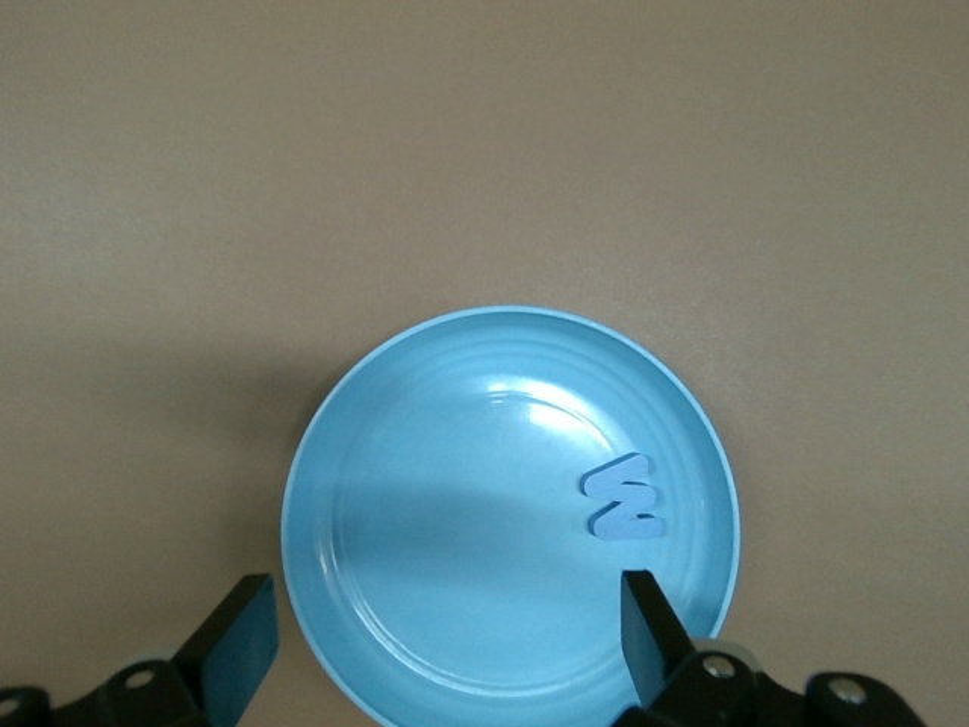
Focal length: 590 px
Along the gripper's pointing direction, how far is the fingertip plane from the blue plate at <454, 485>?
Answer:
The blue plate at <454, 485>: 105 mm.
